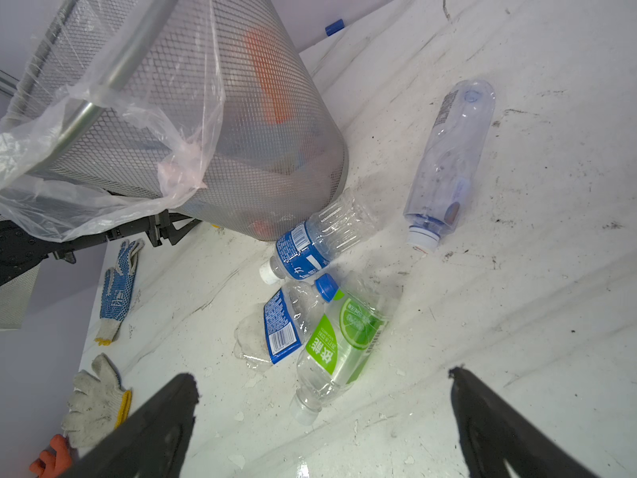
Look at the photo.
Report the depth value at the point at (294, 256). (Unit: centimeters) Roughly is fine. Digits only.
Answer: 33
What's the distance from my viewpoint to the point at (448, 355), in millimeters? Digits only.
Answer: 277
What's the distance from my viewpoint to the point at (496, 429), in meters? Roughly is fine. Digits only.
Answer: 0.07
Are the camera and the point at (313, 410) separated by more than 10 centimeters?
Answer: Yes
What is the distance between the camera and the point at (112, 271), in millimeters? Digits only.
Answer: 630
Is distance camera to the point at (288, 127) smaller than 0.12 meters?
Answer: No
